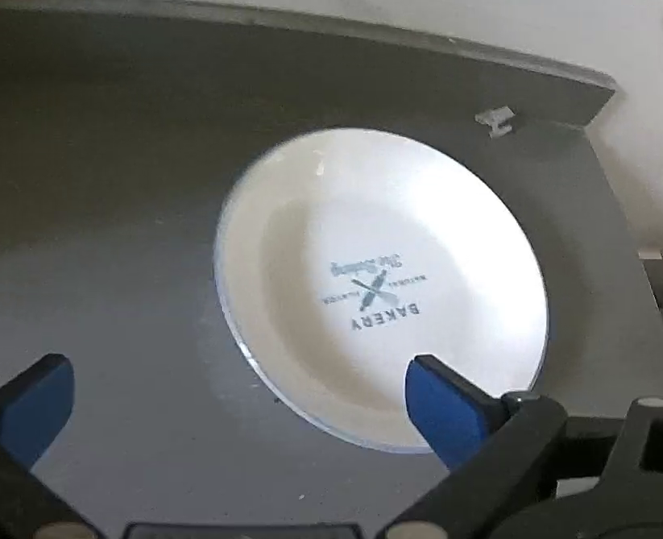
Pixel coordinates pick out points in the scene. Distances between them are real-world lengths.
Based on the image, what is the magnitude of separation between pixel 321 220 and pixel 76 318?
139mm

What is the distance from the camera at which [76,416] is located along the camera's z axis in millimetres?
243

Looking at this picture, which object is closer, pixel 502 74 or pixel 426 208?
pixel 426 208

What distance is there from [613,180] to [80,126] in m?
0.520

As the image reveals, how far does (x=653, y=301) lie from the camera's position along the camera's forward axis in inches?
15.55

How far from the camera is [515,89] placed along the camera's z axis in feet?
1.353

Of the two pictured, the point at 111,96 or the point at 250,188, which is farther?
the point at 111,96

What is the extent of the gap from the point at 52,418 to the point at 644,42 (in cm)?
47.5

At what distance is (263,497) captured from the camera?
0.252 m

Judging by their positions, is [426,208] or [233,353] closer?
[233,353]

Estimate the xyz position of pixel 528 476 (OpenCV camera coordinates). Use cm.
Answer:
(2.9, 3.0, 8.1)

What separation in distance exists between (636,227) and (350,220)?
1.720 feet

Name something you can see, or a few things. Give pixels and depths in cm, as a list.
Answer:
- white plate (381, 284): 32.1 cm

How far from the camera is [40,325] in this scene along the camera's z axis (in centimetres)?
25.6

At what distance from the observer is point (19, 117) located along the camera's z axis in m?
0.306

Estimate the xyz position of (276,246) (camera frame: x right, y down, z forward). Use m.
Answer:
(-0.028, -0.011, 0.304)

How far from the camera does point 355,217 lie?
0.334 meters

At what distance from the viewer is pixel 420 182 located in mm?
343
